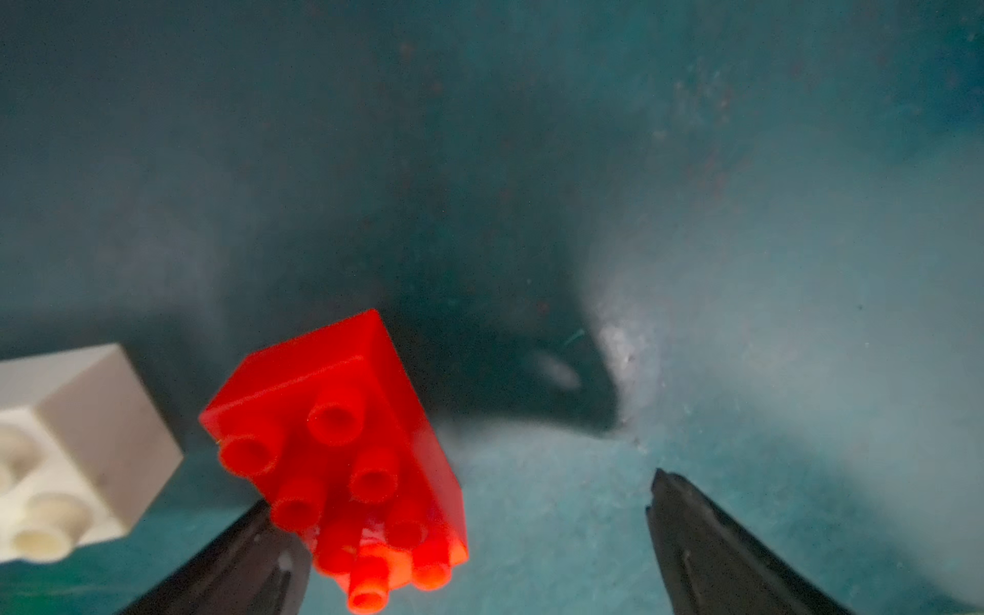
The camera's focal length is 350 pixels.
[request] fingertips to the red brick at (341, 442), full move in tool frame pls
Give it in centimetres. Spell it out.
[reply] Left three centimetres, up four centimetres, back two centimetres.
[request] Per the end effector's camera, does it need to go up or down to point at the white brick at (80, 447)?
[reply] Up.
[request] How far left or right should I steer the arm to line up with the white brick at (80, 447)? Give it in centimetres. Spell it out.
[reply] Left seven centimetres.
